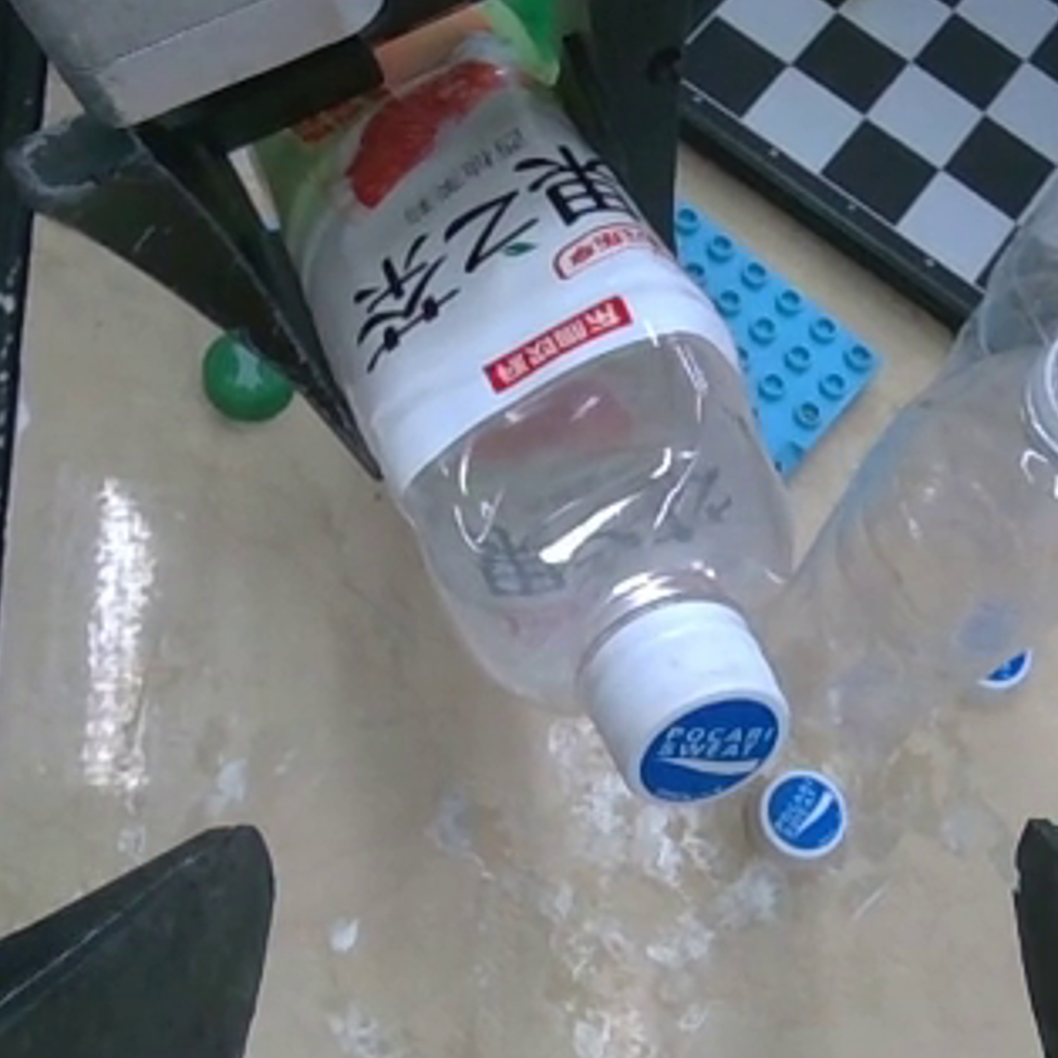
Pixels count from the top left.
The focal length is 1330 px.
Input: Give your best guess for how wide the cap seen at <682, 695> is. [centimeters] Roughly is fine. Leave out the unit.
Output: 3
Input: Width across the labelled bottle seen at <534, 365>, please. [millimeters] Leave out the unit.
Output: 64
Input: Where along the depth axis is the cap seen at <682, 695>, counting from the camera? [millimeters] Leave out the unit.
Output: 206
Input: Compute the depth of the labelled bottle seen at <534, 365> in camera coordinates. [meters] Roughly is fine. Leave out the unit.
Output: 0.22
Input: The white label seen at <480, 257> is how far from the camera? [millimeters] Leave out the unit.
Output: 242
